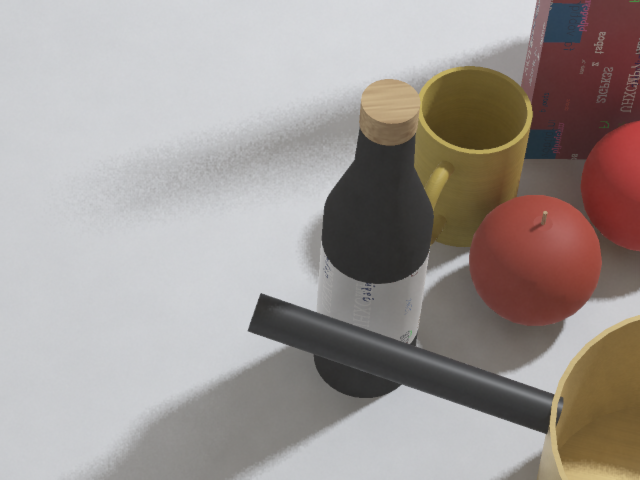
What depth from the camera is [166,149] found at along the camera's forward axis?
1266 mm

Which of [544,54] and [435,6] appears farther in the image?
[435,6]

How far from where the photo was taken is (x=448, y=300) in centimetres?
120.3

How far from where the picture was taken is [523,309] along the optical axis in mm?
1153

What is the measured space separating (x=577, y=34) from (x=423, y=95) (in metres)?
0.099

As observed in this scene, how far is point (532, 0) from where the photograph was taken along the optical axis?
4.462 ft

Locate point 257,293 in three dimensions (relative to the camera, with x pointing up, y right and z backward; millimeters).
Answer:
(-33, -38, -1200)

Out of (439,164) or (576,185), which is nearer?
(439,164)

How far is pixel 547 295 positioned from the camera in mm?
1145

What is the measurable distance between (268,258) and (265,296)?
17.0 cm

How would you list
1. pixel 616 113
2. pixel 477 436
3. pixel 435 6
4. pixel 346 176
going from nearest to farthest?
pixel 346 176
pixel 477 436
pixel 616 113
pixel 435 6

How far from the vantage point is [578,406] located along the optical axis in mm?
1119

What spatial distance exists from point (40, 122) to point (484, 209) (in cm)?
29.7

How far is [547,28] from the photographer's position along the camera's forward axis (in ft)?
3.855

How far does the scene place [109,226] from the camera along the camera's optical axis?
1.226m

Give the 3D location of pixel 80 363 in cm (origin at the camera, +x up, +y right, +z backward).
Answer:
(-7.3, -14.2, -116.4)

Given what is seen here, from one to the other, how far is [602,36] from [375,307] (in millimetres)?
233
